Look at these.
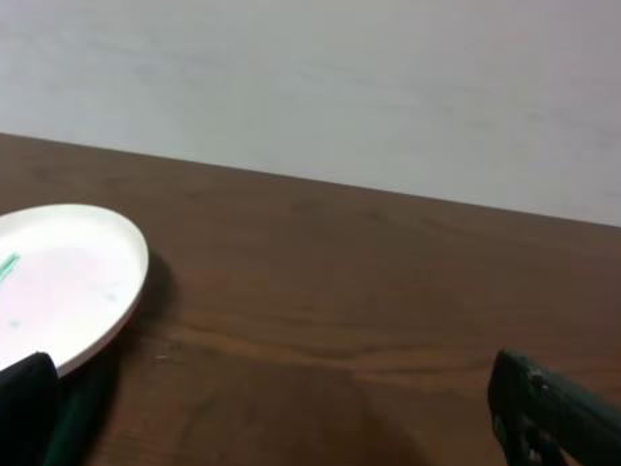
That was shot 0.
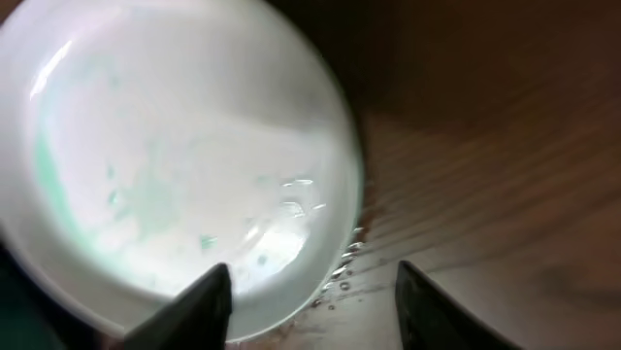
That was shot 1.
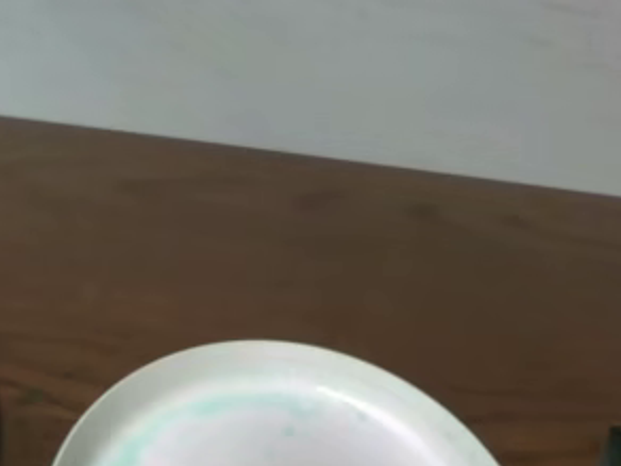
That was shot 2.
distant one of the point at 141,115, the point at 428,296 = point at 141,115
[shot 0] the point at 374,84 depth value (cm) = 55.7
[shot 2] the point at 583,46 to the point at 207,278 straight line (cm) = 36.0
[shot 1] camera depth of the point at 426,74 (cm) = 14.5
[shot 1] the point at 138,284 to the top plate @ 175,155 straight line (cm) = 8.5
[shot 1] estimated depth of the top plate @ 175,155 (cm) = 16.6
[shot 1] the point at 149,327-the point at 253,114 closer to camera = point at 149,327
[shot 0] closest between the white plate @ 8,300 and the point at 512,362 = point at 512,362
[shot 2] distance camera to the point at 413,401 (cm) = 31.8
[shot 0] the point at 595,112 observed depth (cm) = 57.3
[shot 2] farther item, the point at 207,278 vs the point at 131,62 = point at 131,62
